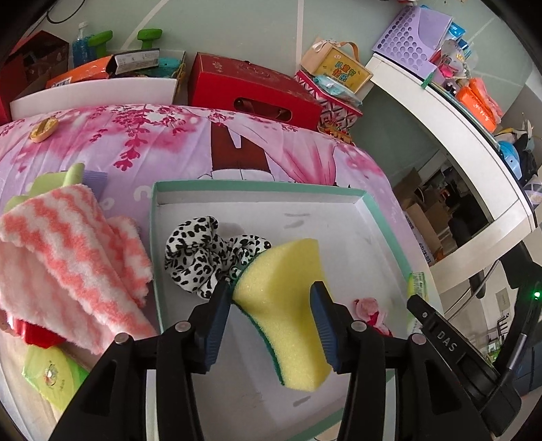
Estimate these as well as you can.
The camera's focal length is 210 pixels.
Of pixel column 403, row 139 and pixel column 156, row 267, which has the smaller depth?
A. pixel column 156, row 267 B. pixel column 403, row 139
A
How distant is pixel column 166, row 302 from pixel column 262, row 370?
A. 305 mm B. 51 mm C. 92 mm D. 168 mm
C
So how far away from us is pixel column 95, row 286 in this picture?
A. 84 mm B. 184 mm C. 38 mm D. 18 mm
A
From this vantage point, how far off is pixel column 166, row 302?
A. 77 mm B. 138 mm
B
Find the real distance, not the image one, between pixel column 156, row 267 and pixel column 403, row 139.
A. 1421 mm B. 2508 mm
A
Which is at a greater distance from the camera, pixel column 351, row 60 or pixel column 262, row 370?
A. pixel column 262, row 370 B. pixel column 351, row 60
B
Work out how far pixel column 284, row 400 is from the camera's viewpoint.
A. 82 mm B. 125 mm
B
